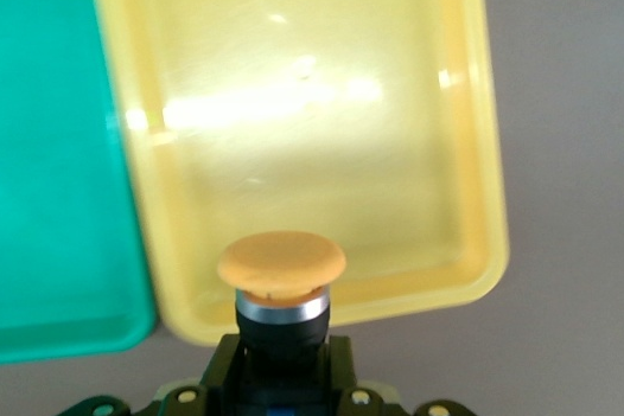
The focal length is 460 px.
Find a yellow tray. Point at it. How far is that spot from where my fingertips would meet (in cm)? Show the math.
Where the fingertips would meet: at (288, 364), depth: about 16.4 cm
Yellow tray: at (300, 70), depth: about 34.9 cm
Forward = object depth - fingertip depth = 34.9 - 16.4 = 18.5 cm
Right of the fingertips: about -0.3 cm
Down from the fingertips: about -15.7 cm
Distance = sqrt(forward^2 + right^2 + down^2) = sqrt(18.5^2 + (-0.3)^2 + (-15.7)^2) = 24.3 cm
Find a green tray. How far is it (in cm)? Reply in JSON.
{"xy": [43, 277], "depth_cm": 36.2}
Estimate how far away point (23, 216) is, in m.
0.354
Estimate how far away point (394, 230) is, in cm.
37.2
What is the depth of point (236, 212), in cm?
36.3
